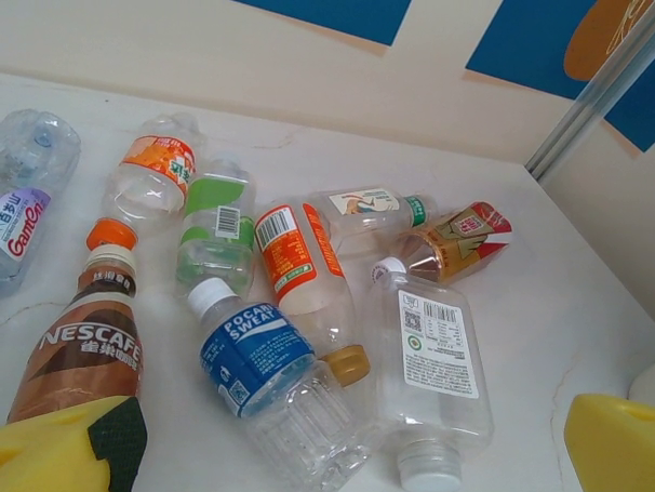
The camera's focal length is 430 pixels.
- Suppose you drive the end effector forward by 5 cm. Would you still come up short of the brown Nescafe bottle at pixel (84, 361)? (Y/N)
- Y
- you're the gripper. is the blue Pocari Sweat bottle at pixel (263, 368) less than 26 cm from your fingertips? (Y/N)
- Y
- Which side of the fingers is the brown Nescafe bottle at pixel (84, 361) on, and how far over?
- left by 13.6 cm
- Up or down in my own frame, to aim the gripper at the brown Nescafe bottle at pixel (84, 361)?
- down
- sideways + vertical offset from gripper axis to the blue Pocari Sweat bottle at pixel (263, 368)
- left by 5.2 cm / down by 9.4 cm
